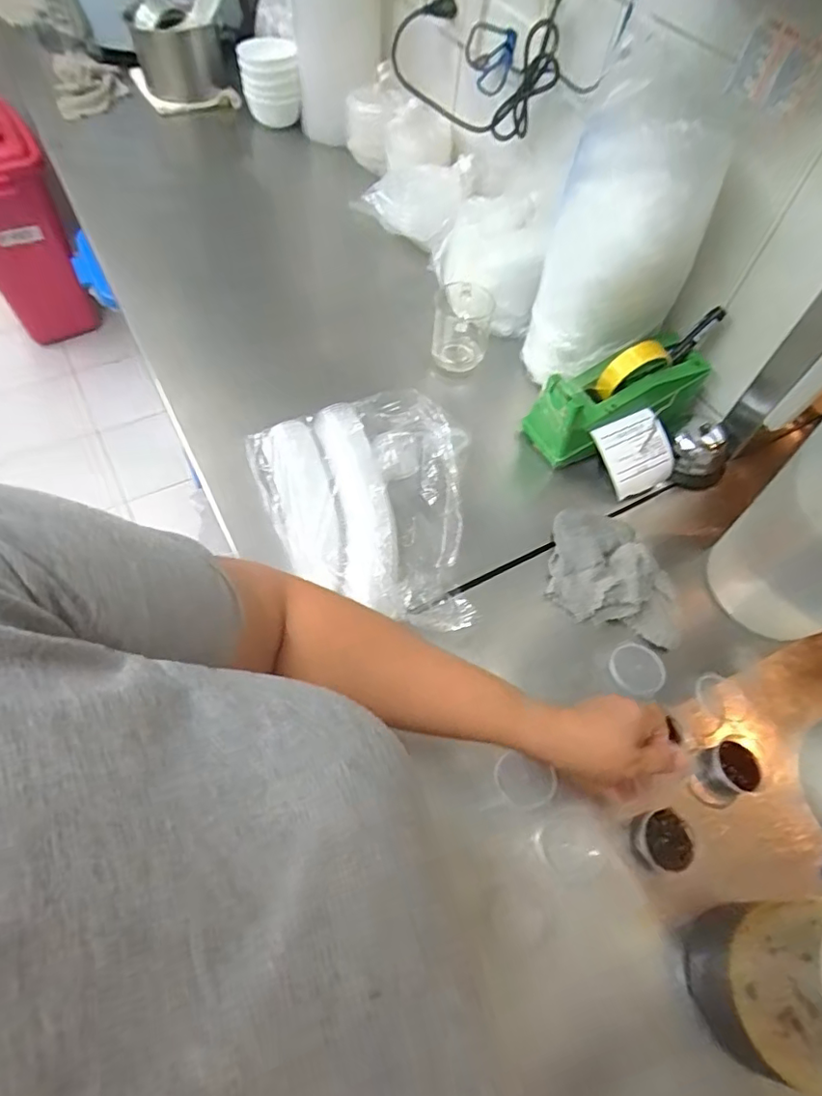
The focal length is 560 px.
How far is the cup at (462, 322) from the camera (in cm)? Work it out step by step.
Endpoints: (467, 282), (458, 374)
Actual size: about 12.6 cm
Size in pixels = sqrt((467 - 458)^2 + (374 - 282)^2) = 92 px
Distance = focal length * actual size / size in pixels = 560 * 12.6 / 92 = 76.7 cm
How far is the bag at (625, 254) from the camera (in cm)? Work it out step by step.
Endpoints: (662, 90), (567, 377)
Actual size: about 33.2 cm
Size in pixels = sqrt((662 - 567)^2 + (377 - 90)^2) = 302 px
Distance = focal length * actual size / size in pixels = 560 * 33.2 / 302 = 61.6 cm
